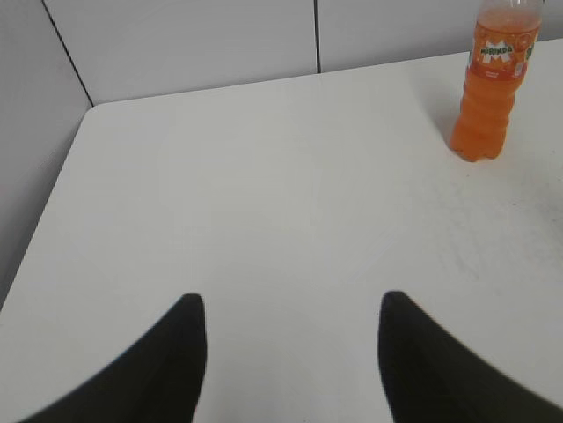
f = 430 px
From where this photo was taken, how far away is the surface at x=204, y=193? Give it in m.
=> ~0.551 m.
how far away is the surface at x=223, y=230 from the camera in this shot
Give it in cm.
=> ~50.1 cm.
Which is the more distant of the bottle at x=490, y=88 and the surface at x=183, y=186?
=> The surface at x=183, y=186.
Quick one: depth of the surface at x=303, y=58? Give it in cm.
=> ~72.5 cm.
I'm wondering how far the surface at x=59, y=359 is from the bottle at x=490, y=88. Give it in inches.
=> ~20.1 in.
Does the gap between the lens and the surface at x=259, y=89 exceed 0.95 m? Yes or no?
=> No.
